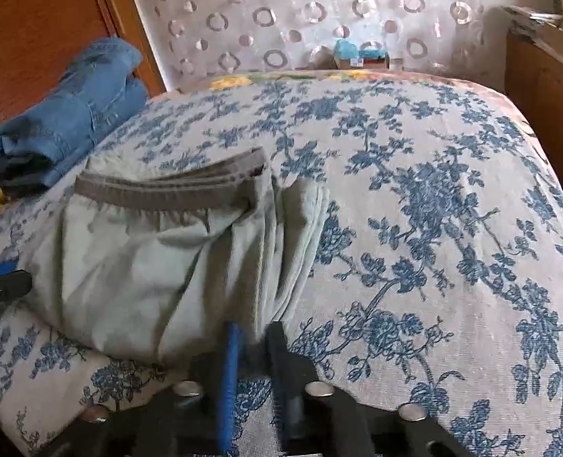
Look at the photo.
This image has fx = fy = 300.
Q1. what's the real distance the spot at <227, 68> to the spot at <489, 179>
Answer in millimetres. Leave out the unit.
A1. 2149

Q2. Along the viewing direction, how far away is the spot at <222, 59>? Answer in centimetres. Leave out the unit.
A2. 191.6

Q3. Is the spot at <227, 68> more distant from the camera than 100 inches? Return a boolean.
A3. false

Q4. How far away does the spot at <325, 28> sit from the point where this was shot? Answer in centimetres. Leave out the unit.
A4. 163.9

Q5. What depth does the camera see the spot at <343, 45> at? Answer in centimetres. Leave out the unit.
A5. 164.4

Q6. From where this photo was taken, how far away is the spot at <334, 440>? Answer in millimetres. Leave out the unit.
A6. 56

